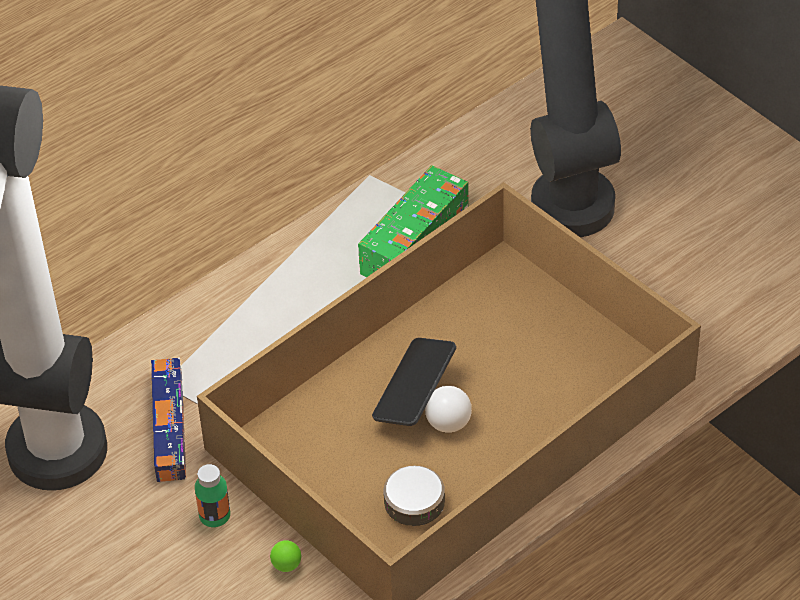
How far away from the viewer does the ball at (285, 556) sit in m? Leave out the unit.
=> 3.13
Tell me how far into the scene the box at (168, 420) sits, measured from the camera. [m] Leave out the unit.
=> 3.30
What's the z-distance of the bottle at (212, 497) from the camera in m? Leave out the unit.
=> 3.17
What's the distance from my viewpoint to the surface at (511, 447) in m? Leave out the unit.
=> 3.29
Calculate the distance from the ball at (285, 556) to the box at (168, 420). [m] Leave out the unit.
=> 0.30
